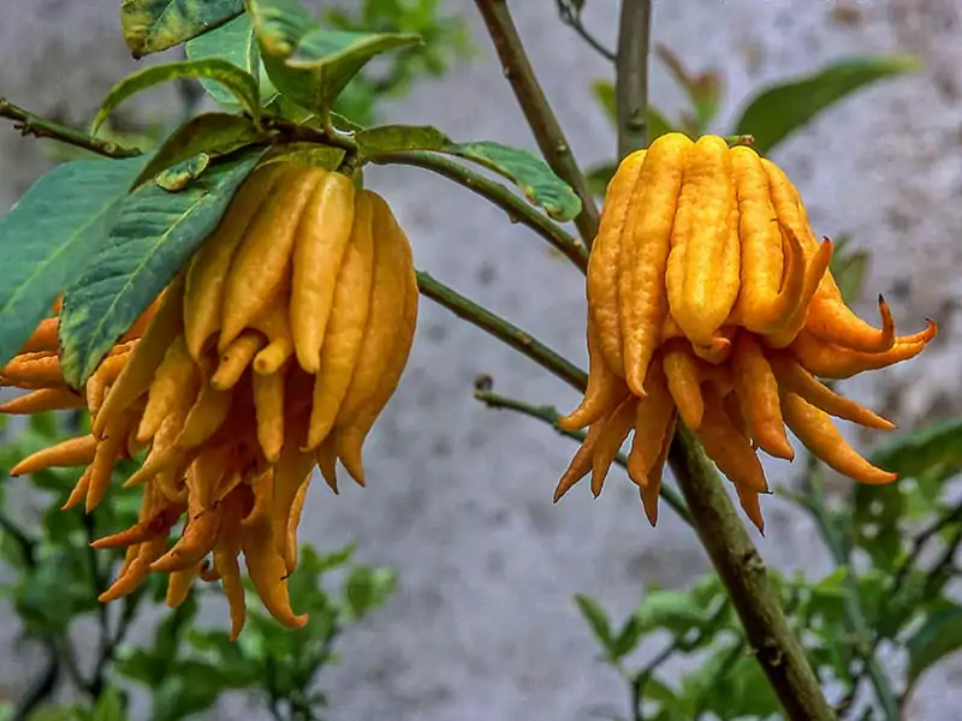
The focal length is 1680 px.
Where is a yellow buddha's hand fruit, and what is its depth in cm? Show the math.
Location: (717, 325)
Opposite edges: (674, 133), (760, 526)
Size in pixels = sqrt((760 - 674)**2 + (526 - 133)**2) = 402 px
Actual size ~ 13.7 cm
Distance = focal length * actual size / size in pixels = 1680 * 13.7 / 402 = 57.3 cm
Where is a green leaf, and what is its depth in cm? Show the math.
Location: (142, 260)
Opposite edges: (63, 368), (253, 149)
Size in pixels = sqrt((253 - 63)**2 + (368 - 149)**2) = 290 px
Actual size ~ 9.5 cm
Distance = focal length * actual size / size in pixels = 1680 * 9.5 / 290 = 55.0 cm
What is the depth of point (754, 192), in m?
0.585
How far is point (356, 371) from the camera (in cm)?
55.4
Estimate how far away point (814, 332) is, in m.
0.566
